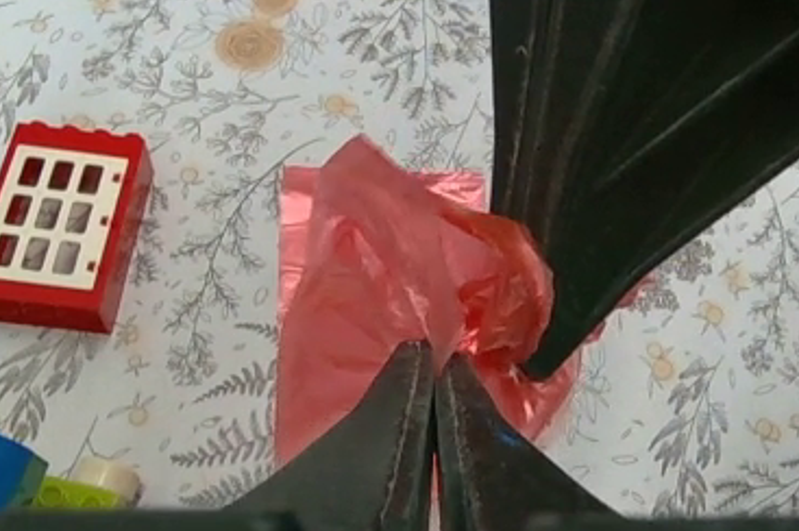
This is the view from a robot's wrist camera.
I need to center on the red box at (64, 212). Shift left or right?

left

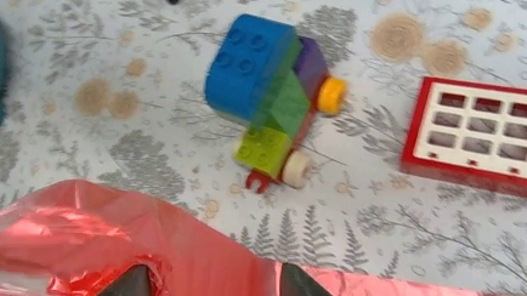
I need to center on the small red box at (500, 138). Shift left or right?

right

